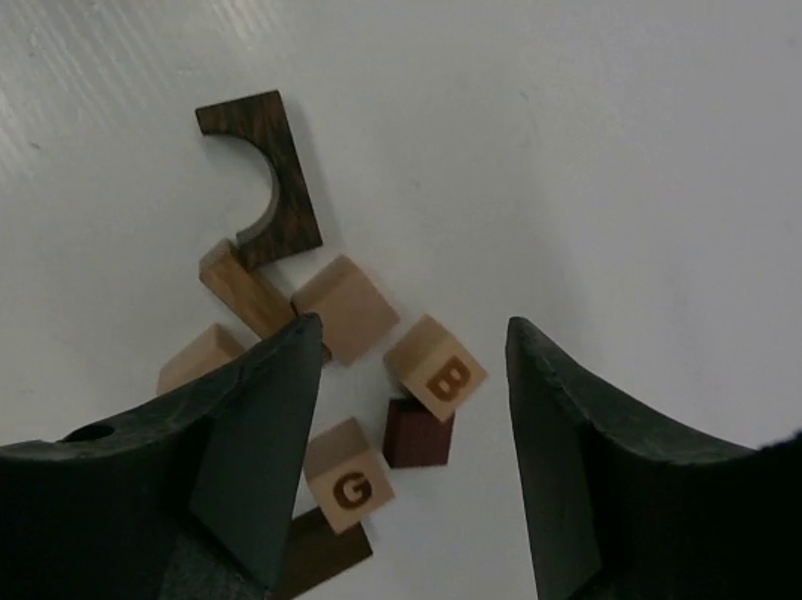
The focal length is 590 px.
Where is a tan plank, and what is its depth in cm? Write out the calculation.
Position in the image: (247, 291)
Edge pixels: (229, 307), (261, 274)
Span in pixels = sqrt((261 - 229)^2 + (307 - 274)^2) = 46 px
True span ≈ 1.7 cm
Depth = focal length * true span / span in pixels = 590 * 1.7 / 46 = 21.8 cm
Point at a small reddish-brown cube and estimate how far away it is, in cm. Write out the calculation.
Position in the image: (418, 433)
Edge pixels: (386, 430), (450, 439)
Span in pixels = sqrt((450 - 386)^2 + (439 - 430)^2) = 65 px
True span ≈ 3.0 cm
Depth = focal length * true span / span in pixels = 590 * 3.0 / 65 = 27.2 cm
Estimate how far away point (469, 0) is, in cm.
25.2
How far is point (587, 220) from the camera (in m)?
0.297
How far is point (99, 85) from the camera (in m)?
0.211
